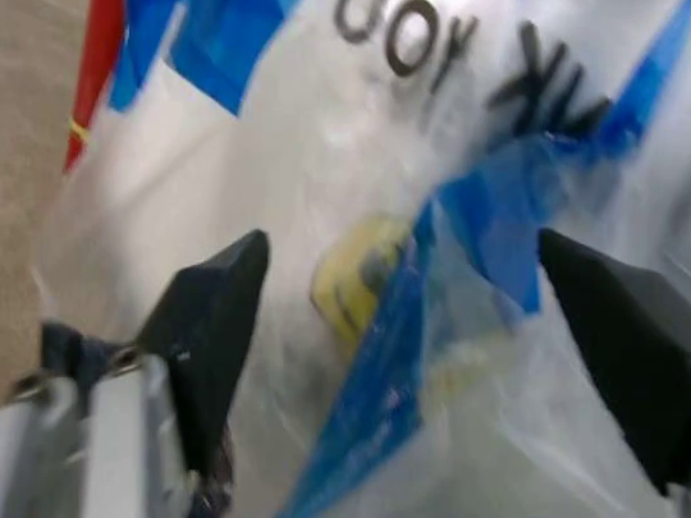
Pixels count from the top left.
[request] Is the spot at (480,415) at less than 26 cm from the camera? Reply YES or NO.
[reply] YES
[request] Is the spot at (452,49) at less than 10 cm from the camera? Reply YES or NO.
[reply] NO
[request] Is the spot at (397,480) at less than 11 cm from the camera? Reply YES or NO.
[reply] NO
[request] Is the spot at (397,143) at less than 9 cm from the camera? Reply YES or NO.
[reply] NO
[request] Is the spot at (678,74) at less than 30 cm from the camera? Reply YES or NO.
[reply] YES
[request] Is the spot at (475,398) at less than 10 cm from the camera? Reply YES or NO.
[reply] NO
